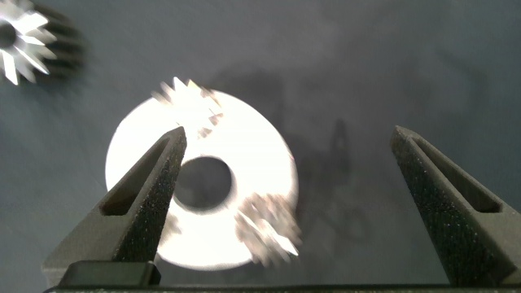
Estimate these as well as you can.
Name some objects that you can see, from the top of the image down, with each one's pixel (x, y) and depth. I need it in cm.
- silver metal gear: [36, 41], 15.4 cm
- silver metal gear: [195, 108], 19.0 cm
- white ring disc: [259, 160], 20.0 cm
- silver metal gear: [267, 225], 21.2 cm

